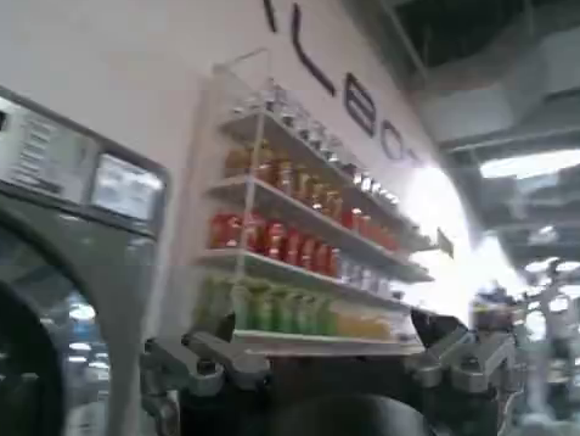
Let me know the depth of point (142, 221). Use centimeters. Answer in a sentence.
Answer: The estimated depth of point (142, 221) from the camera is 71.0cm.
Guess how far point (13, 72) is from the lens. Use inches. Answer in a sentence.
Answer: Seen from the camera, point (13, 72) lies at a depth of 49.3in.
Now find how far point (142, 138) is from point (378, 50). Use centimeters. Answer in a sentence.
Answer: The Euclidean distance from point (378, 50) to point (142, 138) measures 320.6cm.
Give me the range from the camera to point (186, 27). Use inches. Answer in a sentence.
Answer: From the viewpoint of this photo, point (186, 27) is 74.6in away.
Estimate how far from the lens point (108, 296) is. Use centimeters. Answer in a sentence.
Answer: The distance between the lens and point (108, 296) is 65.4cm.
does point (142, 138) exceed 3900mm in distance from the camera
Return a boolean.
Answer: false
